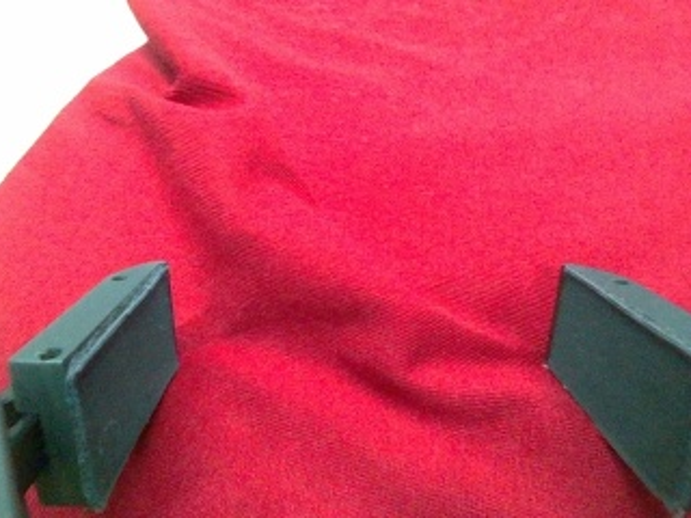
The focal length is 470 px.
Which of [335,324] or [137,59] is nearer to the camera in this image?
[335,324]

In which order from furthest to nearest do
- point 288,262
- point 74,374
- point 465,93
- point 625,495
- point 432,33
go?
point 432,33, point 465,93, point 288,262, point 625,495, point 74,374

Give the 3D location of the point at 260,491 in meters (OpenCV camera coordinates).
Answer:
(-0.016, 0.042, 0.084)

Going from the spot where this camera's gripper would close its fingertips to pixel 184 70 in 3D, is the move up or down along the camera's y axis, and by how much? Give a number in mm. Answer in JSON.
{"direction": "up", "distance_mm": 67}

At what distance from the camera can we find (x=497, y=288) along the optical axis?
101mm

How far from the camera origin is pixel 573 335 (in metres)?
0.089

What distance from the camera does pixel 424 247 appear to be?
0.110m

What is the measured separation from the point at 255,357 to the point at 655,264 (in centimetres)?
8.8

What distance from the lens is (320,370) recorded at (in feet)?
0.321

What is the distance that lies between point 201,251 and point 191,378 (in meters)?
0.033

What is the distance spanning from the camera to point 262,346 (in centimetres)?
10.1

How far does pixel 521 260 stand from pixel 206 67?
121 mm

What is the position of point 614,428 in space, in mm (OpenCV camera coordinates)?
(44, 28, 79)

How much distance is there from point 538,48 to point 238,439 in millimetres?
168

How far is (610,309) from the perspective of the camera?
8.0 cm

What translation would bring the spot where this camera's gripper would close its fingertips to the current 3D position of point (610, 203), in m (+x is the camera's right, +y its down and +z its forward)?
(0.058, -0.015, 0.002)

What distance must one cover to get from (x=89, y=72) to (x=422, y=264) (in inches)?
6.57

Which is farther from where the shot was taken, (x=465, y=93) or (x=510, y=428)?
(x=465, y=93)

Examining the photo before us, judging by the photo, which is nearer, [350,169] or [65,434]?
[65,434]

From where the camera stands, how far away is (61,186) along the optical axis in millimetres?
143

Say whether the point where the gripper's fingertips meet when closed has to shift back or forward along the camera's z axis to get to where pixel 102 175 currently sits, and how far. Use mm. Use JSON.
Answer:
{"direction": "forward", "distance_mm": 33}

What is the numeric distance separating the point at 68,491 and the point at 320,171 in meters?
0.103

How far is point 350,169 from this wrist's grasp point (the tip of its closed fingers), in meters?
0.038

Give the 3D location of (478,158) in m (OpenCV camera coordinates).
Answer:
(0.037, -0.028, 0.133)

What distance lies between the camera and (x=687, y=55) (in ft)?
0.535

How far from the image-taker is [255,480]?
0.085 metres

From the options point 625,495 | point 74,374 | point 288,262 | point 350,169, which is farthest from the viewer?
point 350,169
